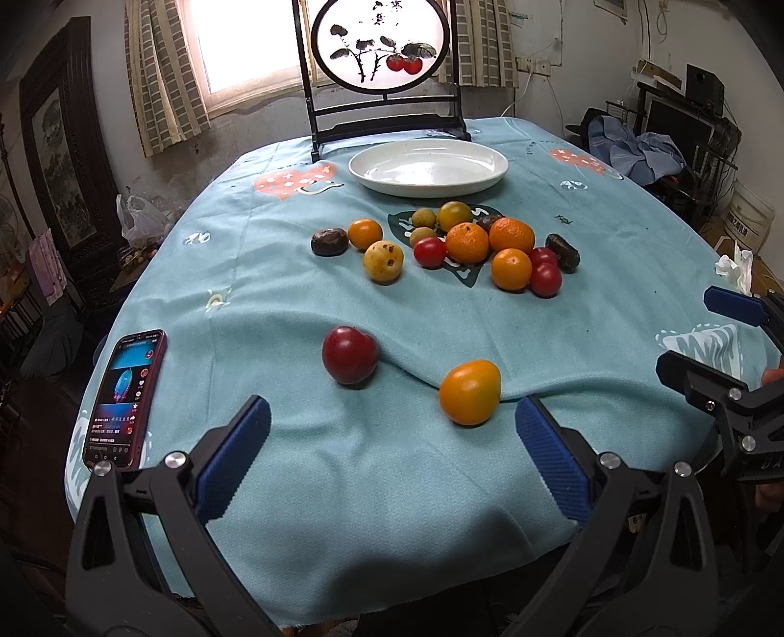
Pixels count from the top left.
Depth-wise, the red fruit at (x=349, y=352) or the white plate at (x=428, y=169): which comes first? the red fruit
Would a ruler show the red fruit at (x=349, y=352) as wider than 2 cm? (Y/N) Y
